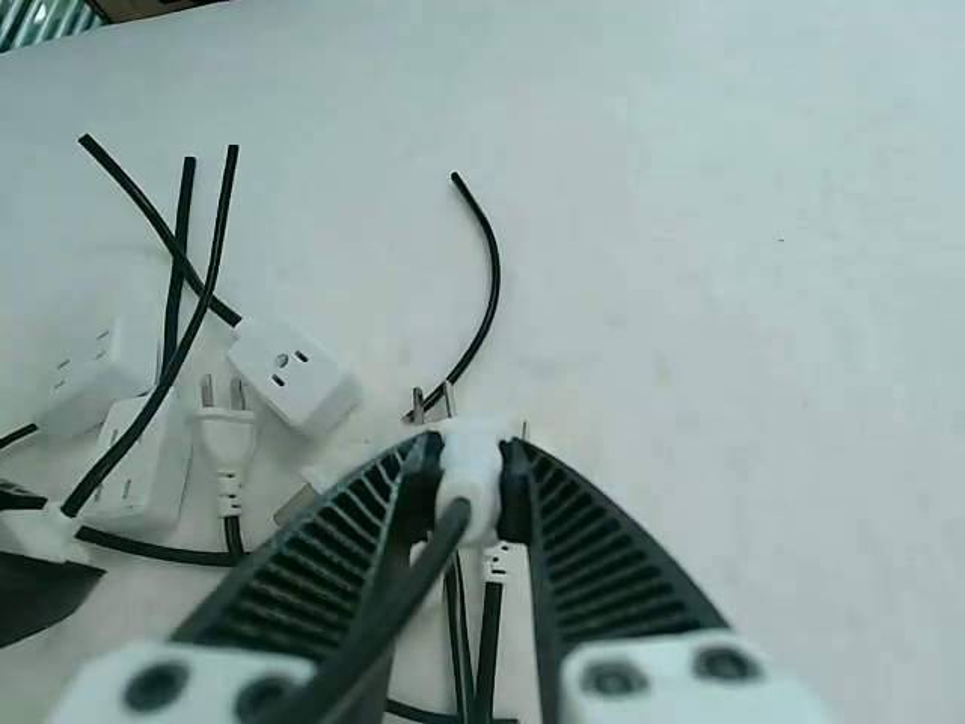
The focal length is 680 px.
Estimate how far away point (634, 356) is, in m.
0.241
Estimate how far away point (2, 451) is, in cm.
28.4
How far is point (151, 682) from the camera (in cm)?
7.1
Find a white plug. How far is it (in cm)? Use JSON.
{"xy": [299, 380], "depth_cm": 24.6}
